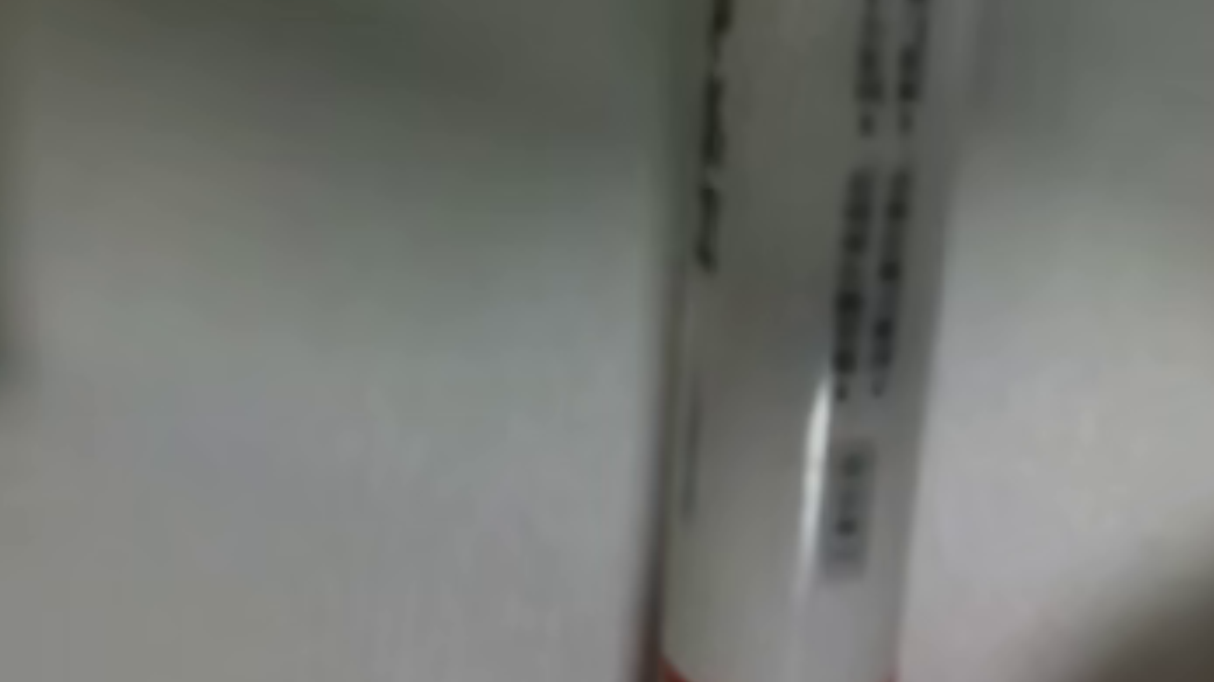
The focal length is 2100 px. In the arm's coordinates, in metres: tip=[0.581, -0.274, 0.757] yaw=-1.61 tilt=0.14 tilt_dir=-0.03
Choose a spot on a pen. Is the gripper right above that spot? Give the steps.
Pen: at (837, 117)
Going straight down, the gripper lands at: (785, 542)
Offset right in the picture ≈ 0.003 m
Offset up in the picture ≈ 0.028 m
Picture right, in the arm's axes = (cos(yaw), sin(yaw)) = (cos(-1.61), sin(-1.61)) = (-0.039, -0.999)
Picture up, in the arm's axes = (-sin(yaw), cos(yaw)) = (0.999, -0.039)
Move = offset right × picture right + offset up × picture up = 0.003 × (-0.039, -0.999) + 0.028 × (0.999, -0.039) = (0.028, -0.004) m
Target = tip + move = (0.581, -0.274) + (0.028, -0.004) = (0.609, -0.278) m
Length of the move = √(0.028² + (-0.004)²) = 0.028 m
Lined up (within 0.02 m)? 0.028 ≥ 0.02, so no
